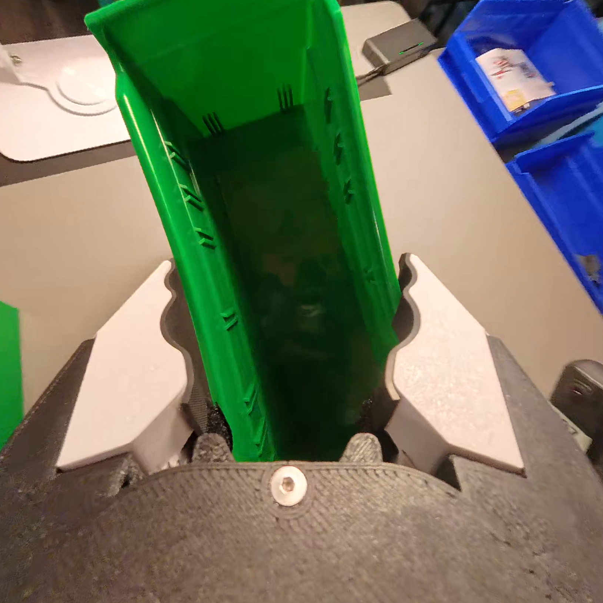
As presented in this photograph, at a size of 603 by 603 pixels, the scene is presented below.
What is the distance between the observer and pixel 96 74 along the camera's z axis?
0.350m

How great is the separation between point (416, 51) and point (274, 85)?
46.3 centimetres

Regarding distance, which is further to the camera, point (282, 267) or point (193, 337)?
point (193, 337)

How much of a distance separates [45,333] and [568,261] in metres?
0.715

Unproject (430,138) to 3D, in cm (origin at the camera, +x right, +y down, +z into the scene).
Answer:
(20.4, -26.2, 47.3)

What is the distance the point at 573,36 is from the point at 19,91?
0.970m

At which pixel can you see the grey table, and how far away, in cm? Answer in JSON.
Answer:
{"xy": [47, 229], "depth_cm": 31.0}

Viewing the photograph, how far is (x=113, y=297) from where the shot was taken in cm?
31.4

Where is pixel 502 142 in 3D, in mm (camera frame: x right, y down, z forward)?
(384, -308, 578)

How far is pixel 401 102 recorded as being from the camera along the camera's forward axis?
1.561 ft

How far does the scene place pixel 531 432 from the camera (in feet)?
0.217

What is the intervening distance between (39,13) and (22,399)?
6.362 ft

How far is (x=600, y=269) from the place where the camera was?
611mm

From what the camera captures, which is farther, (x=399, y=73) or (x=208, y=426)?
(x=399, y=73)

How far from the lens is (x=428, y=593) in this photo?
43 millimetres

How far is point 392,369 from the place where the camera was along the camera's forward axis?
78 mm

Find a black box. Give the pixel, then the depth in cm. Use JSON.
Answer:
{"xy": [397, 44], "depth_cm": 47.4}

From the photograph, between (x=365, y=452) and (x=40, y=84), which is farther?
(x=40, y=84)

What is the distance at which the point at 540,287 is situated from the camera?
45.8cm

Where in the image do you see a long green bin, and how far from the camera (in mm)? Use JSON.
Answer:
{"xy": [239, 129], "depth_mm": 205}
